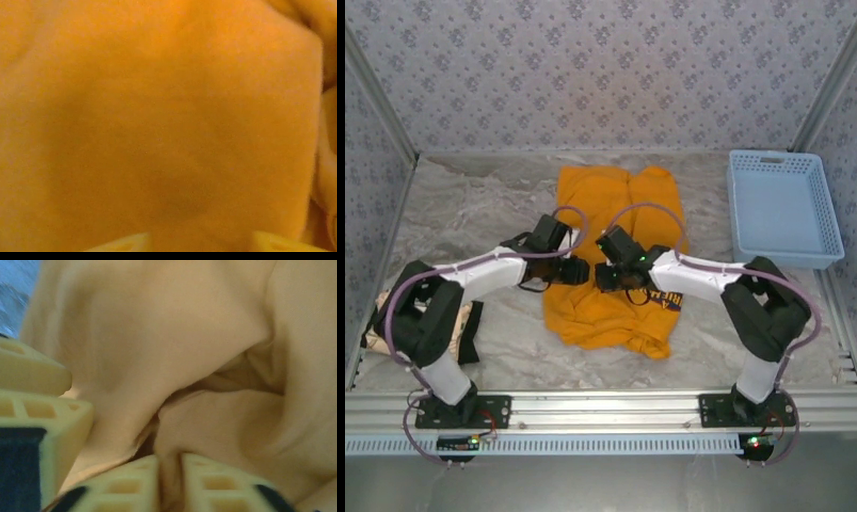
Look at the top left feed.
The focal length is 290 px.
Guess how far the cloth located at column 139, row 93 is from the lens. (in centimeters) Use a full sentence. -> In this image, the depth of the cloth located at column 139, row 93 is roughly 10.7 centimeters.
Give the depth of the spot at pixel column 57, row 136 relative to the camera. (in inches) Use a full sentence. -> The spot at pixel column 57, row 136 is at a depth of 4.1 inches.
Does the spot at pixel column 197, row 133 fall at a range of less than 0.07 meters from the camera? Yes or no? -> no
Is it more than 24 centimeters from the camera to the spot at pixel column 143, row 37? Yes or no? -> no
